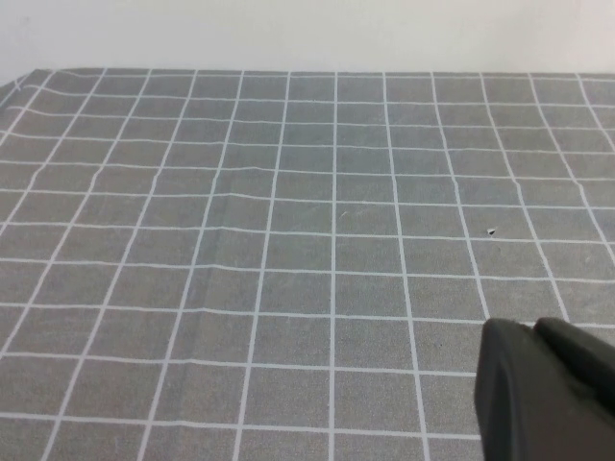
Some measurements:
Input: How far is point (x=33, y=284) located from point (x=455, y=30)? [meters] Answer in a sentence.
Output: They're about 0.47 m apart.
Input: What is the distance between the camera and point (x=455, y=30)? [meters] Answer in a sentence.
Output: It's roughly 0.62 m from the lens.
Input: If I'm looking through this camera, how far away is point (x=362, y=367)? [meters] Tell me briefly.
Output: Roughly 0.34 m from the viewpoint.
